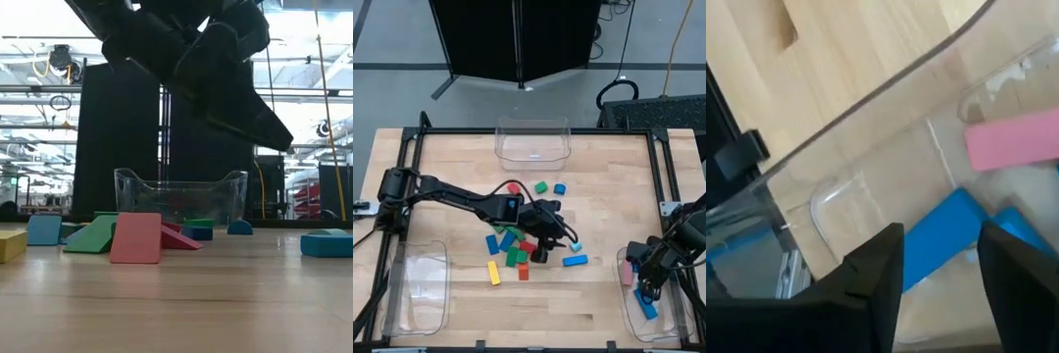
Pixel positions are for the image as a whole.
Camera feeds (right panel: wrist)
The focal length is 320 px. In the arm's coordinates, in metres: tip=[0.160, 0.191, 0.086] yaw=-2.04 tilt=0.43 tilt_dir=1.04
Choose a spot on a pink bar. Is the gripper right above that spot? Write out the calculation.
Pink bar: at (1045, 133)
Spot straight below the gripper: (993, 171)
Offset right in the picture ≈ 0.024 m
Offset up in the picture ≈ 0.022 m
Picture right, in the arm's axes = (cos(yaw), sin(yaw)) = (cos(-2.04), sin(-2.04)) = (-0.452, -0.892)
Picture up, in the arm's axes = (-sin(yaw), cos(yaw)) = (0.892, -0.452)
Move = offset right · picture right + offset up · picture up = 0.024 · (-0.452, -0.892) + 0.022 · (0.892, -0.452) = (0.009, -0.031) m
Target = tip + move = (0.160, 0.191) + (0.009, -0.031) = (0.169, 0.160) m
Length of the move = √(0.009² + (-0.031)²) = 0.032 m
Lined up (within 0.02 m)? 0.032 ≥ 0.02, so no
